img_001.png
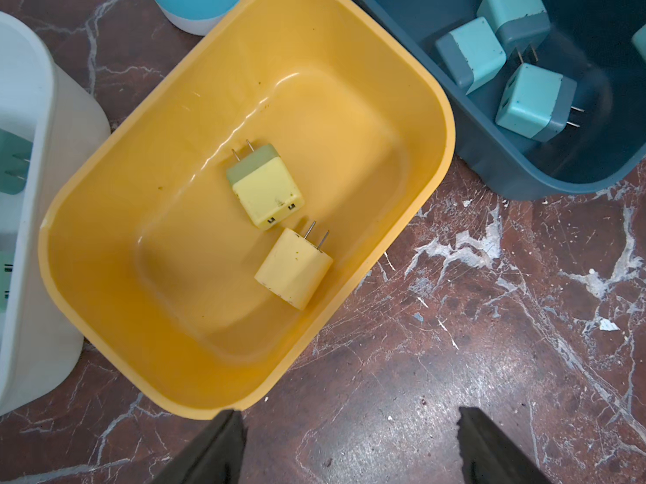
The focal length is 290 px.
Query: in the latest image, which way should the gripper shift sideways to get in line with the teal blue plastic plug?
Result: right
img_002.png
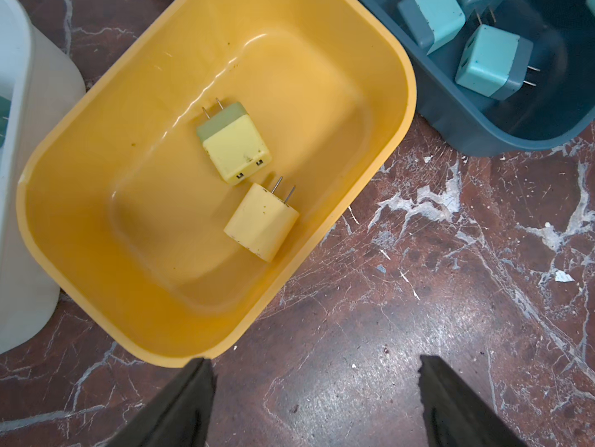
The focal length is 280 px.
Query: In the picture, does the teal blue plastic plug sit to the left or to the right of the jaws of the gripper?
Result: right
